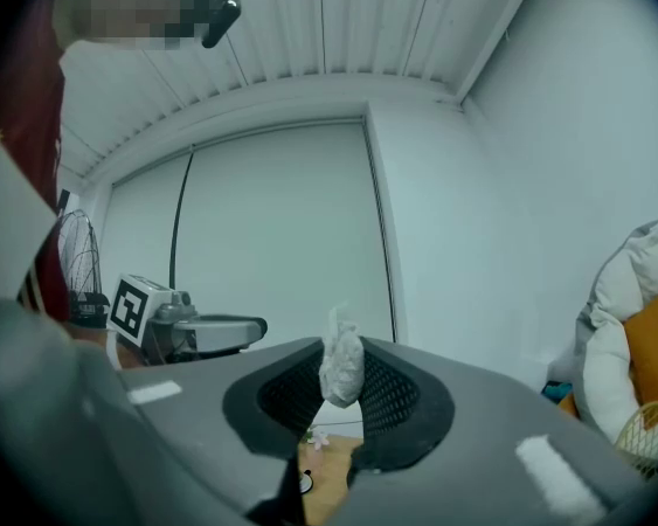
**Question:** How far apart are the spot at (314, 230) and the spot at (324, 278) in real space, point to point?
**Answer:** ~331 millimeters

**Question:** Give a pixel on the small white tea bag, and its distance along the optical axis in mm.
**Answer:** (343, 367), 85 millimeters

